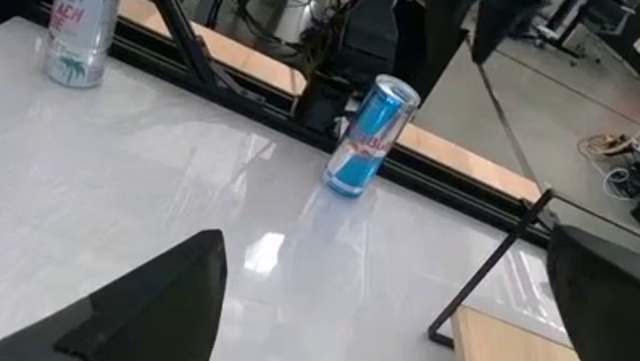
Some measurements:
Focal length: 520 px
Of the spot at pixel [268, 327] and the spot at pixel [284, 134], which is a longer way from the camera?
spot at pixel [284, 134]
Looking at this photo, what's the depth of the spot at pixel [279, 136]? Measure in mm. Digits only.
632
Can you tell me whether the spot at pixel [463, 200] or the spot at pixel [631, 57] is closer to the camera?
spot at pixel [463, 200]
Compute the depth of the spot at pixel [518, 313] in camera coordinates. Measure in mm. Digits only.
563
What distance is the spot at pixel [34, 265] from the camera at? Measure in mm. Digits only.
365
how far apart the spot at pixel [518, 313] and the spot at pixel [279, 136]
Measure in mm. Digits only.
337
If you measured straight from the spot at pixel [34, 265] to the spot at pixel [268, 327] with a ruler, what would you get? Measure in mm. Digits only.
174
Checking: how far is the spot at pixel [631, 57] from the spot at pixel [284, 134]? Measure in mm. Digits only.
5076
